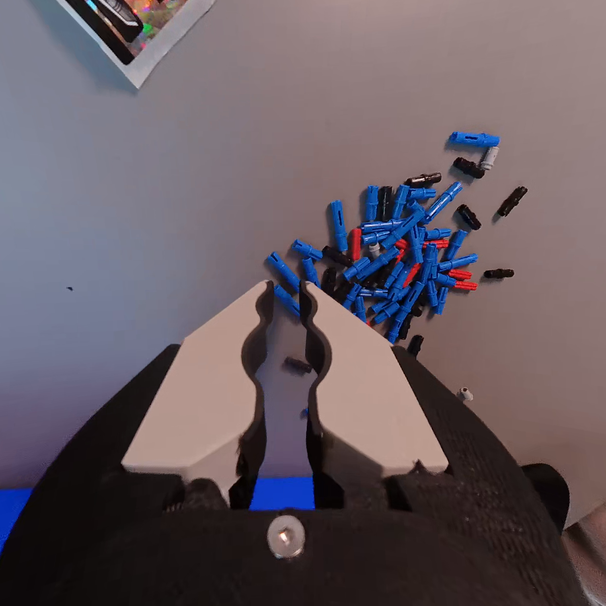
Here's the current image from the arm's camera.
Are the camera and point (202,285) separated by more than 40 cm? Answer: No
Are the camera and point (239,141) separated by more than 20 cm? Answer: No
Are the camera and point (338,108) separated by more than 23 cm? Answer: No
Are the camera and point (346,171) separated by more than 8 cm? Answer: Yes
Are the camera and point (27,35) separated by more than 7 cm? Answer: Yes
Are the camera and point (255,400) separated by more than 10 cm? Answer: No
